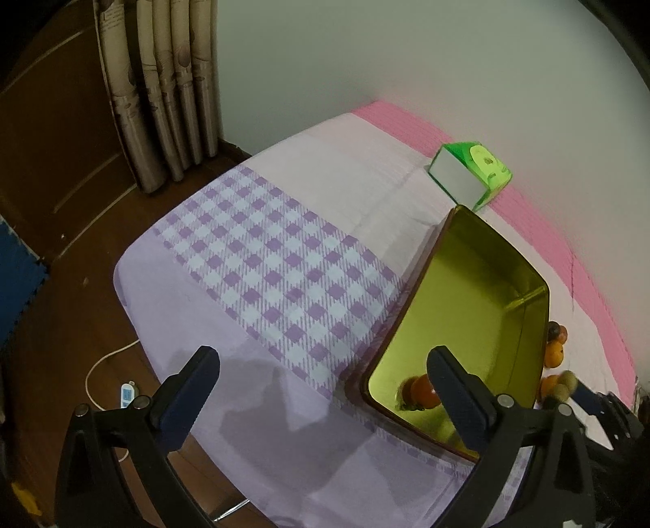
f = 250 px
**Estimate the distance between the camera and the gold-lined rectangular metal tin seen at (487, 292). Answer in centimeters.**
25.8

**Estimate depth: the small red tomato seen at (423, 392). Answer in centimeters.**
17.4

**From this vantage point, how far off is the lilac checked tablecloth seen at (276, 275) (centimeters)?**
22.4

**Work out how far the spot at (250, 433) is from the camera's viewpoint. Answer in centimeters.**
16.0

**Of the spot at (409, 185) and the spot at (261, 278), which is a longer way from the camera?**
spot at (409, 185)

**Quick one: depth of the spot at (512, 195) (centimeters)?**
38.4

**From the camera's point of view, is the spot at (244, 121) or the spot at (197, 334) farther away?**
spot at (244, 121)

